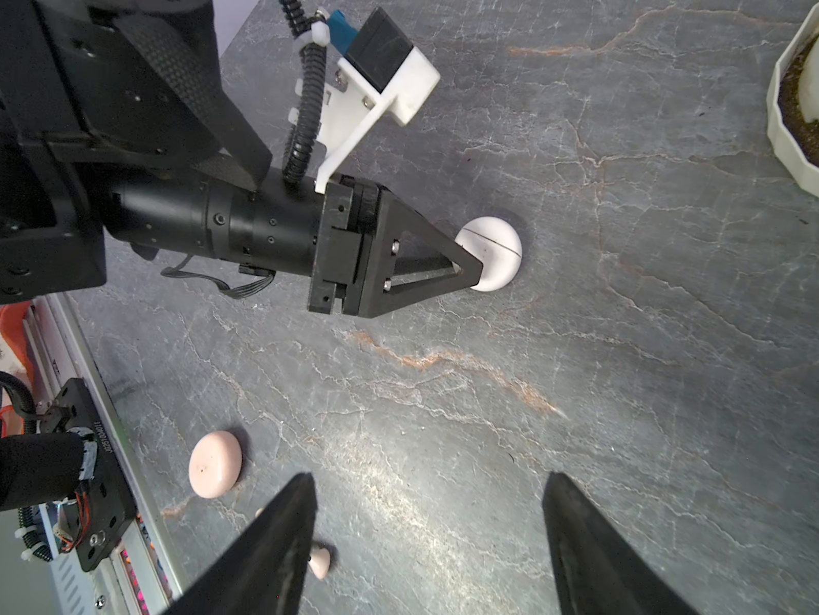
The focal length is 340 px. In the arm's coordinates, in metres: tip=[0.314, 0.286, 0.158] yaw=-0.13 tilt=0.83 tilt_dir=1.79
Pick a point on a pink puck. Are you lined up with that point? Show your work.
Pink puck: pixel (216, 457)
Going straight down, the gripper lands at: (507, 450)
Gap right in the picture ≈ -0.238 m
Gap up in the picture ≈ -0.013 m
Picture right, in the arm's axes = (cos(yaw), sin(yaw)) = (cos(-0.13), sin(-0.13)) = (0.992, -0.130)
Picture up, in the arm's axes = (-sin(yaw), cos(yaw)) = (0.130, 0.992)
Move = gap right * picture right + gap up * picture up = -0.238 * (0.992, -0.130) + (-0.013) * (0.130, 0.992) = (-0.238, 0.018) m
New position = tip + move = (0.314, 0.286) + (-0.238, 0.018) = (0.076, 0.304) m
Length of the move = sqrt((-0.238)^2 + 0.018^2) = 0.239 m
Lined up (within 0.02 m)? 0.239 >= 0.02, so no
